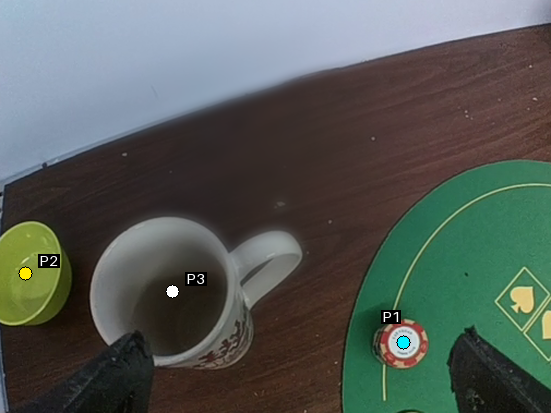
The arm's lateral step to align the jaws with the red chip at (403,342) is 0.083 m to the right.
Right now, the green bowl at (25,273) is 0.389 m from the gripper tips.
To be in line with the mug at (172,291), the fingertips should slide 0.110 m to the left.
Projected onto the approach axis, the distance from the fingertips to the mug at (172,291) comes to 0.156 m.
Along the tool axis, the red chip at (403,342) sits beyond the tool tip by 0.122 m.
